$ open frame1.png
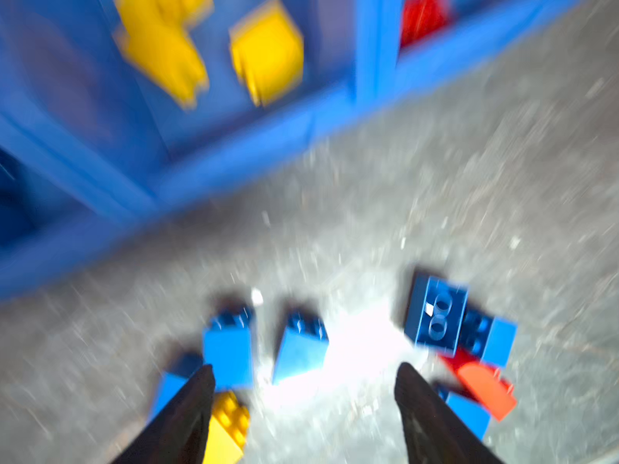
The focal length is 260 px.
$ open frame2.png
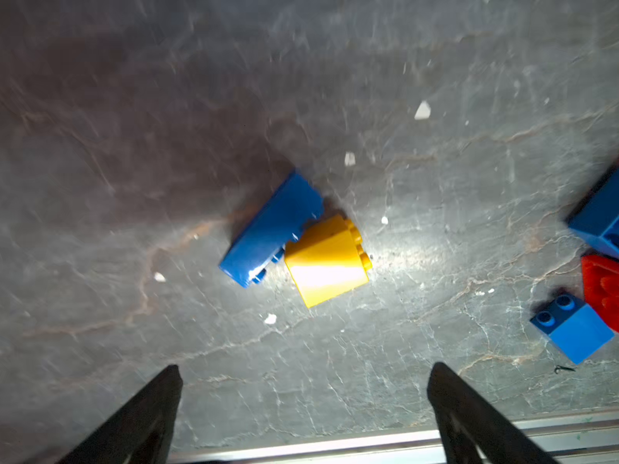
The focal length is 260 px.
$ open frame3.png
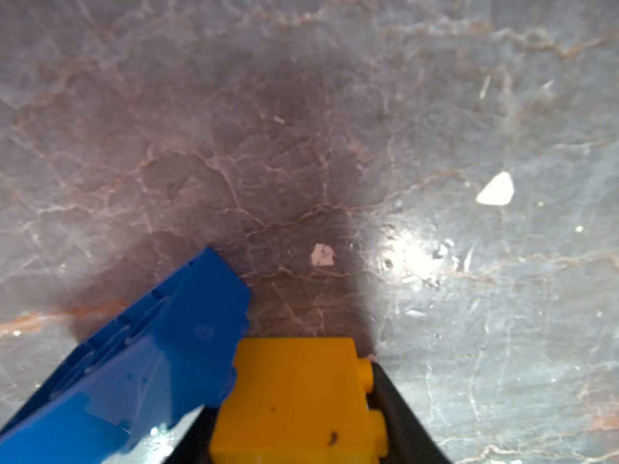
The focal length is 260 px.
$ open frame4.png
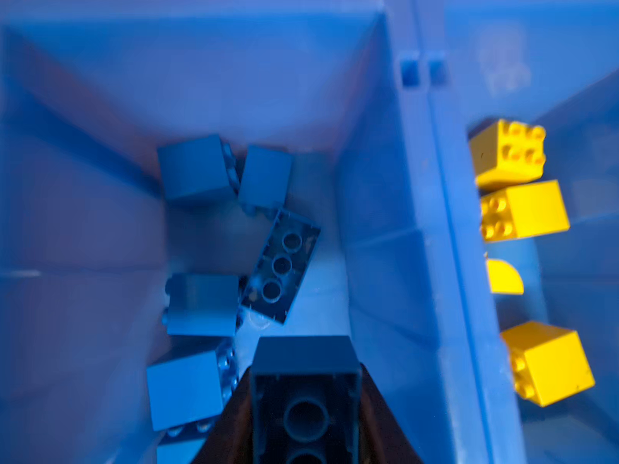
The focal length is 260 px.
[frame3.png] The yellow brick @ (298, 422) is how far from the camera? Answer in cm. 6.7
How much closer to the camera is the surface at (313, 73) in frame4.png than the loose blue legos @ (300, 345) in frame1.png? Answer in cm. 6.0
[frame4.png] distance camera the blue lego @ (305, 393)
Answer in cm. 7.3
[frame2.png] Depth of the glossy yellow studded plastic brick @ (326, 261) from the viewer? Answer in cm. 14.1
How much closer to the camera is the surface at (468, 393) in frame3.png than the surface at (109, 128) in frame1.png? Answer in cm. 3.0
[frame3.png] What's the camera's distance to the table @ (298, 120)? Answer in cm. 6.1
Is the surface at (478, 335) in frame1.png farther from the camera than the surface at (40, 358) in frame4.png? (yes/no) yes
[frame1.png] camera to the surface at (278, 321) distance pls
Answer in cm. 21.1
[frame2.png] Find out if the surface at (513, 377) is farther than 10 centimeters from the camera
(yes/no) yes
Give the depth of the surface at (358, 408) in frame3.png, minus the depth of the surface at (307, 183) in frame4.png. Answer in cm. -12.6
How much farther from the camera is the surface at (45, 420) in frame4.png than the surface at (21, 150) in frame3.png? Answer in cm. 3.2
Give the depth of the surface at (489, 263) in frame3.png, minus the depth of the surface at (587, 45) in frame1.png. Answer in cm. -14.4
